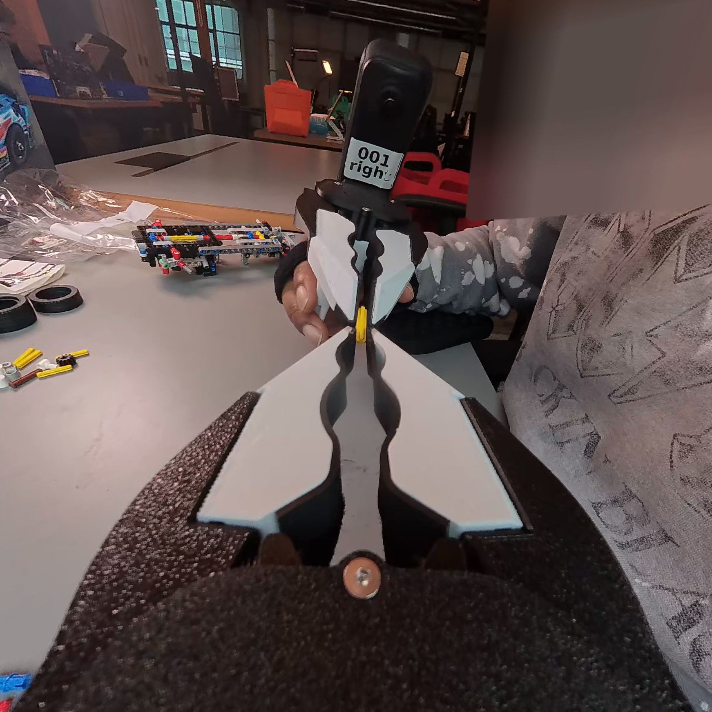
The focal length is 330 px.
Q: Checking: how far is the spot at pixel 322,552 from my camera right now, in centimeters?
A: approximately 20 cm
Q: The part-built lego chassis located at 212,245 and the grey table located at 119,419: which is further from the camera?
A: the part-built lego chassis
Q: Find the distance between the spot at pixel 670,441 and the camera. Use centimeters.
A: approximately 16 cm
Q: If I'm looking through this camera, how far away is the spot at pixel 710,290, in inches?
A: approximately 6 in
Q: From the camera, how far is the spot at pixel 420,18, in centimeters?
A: approximately 488 cm
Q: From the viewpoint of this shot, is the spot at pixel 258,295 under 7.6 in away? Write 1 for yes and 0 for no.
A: 0
